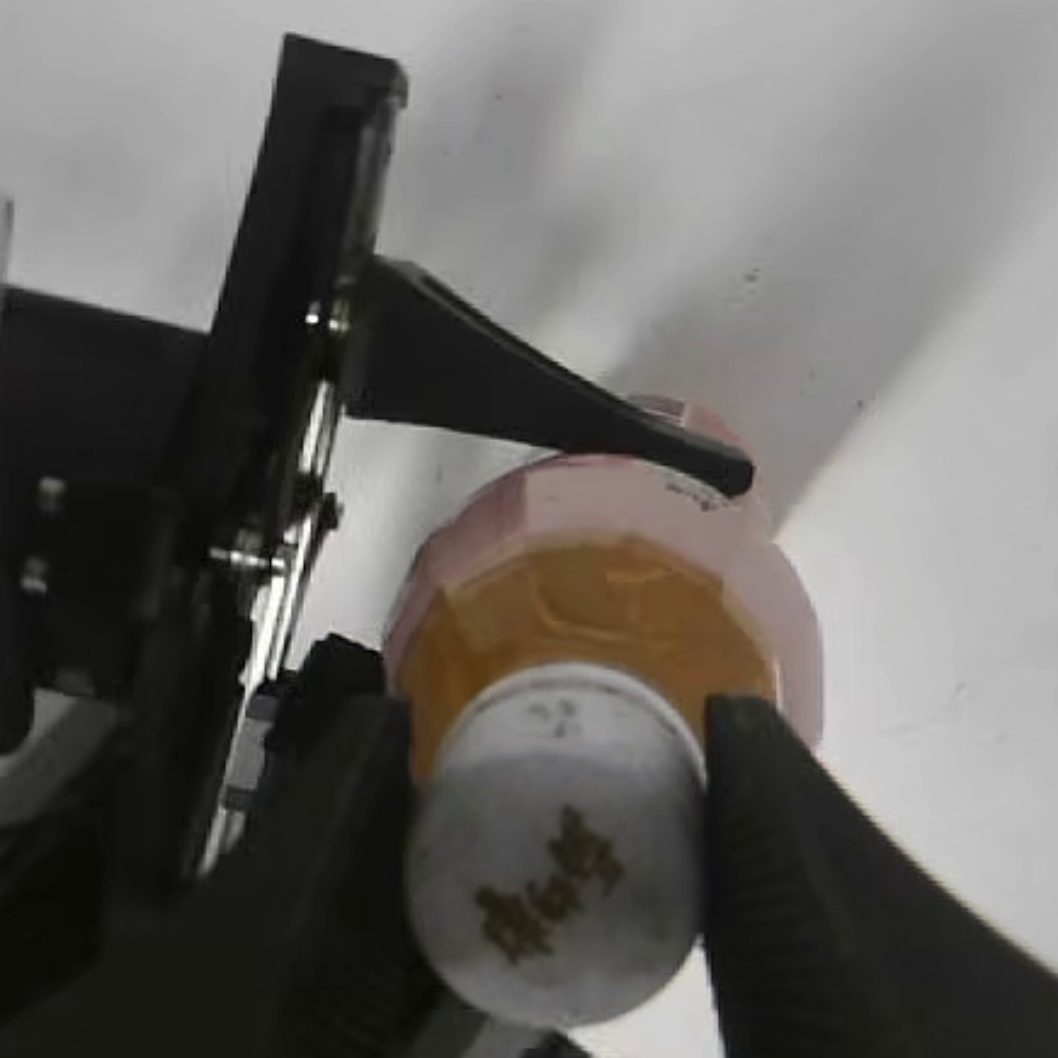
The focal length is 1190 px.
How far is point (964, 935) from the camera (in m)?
0.078
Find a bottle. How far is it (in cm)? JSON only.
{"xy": [603, 593], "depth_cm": 14.1}
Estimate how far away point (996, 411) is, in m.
0.308
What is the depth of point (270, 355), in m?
0.178
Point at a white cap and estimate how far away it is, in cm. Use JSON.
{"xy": [554, 860], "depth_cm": 10.5}
